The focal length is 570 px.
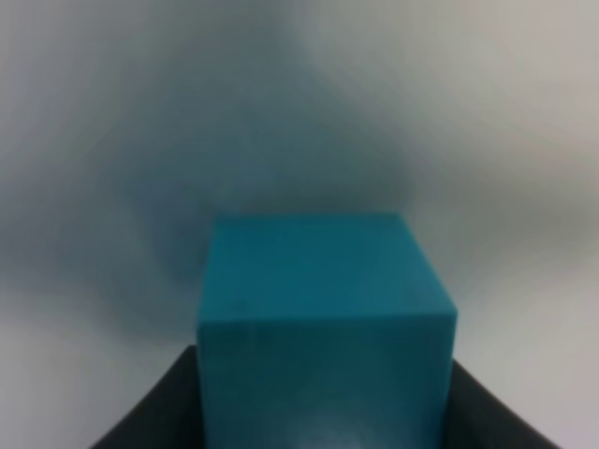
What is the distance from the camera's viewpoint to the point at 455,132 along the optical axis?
0.382 feet

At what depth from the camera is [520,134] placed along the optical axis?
0.386 feet

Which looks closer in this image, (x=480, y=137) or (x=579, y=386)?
(x=480, y=137)

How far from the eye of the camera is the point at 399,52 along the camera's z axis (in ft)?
0.357

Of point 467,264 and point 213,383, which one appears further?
point 467,264

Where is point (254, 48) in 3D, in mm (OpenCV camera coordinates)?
(-8, -33, 108)

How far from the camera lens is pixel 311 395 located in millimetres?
95

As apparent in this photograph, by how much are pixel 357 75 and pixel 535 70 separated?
0.035 metres

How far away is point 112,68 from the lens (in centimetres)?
10.6

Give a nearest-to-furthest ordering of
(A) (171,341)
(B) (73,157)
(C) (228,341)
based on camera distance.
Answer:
(C) (228,341)
(B) (73,157)
(A) (171,341)

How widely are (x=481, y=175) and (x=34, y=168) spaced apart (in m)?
0.091

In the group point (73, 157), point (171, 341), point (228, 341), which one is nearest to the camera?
point (228, 341)

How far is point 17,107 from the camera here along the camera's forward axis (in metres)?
0.108

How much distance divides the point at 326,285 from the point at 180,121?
1.77 inches

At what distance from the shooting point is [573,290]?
0.448ft

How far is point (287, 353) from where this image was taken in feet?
0.302

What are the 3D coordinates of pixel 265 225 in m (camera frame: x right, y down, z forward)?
(-0.007, 0.001, 0.119)

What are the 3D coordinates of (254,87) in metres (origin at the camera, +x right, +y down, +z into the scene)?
(-0.009, -0.026, 0.112)

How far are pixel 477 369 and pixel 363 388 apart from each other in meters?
0.062

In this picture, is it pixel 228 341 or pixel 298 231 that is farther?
pixel 298 231

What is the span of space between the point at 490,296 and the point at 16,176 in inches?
4.21

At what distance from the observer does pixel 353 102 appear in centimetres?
11.3
